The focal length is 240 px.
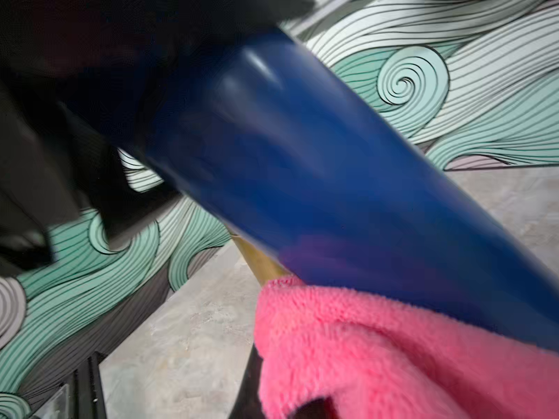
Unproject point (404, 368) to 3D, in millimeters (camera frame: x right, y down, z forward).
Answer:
(29, 34, 55)

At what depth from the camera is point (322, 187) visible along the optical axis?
0.068 m

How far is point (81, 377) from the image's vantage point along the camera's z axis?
50.4cm

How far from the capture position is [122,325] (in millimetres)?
589

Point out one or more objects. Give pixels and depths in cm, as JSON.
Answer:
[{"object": "pink cloth", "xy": [404, 356], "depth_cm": 5.8}, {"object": "blue thermos", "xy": [313, 174], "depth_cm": 6.7}]

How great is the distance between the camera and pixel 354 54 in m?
0.561

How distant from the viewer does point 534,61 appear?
397 millimetres

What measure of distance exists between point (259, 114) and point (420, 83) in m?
0.591

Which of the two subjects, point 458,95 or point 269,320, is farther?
point 458,95

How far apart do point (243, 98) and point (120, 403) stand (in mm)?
556

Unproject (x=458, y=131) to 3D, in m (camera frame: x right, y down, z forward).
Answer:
(0.384, -0.158, 0.514)

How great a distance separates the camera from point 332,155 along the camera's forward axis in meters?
0.067

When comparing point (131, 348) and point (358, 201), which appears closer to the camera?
point (358, 201)

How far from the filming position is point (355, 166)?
0.222 ft

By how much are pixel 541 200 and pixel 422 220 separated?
1.559ft

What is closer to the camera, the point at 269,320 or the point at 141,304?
the point at 269,320

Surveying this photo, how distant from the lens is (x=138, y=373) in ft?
1.463

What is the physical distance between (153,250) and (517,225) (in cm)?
75.5
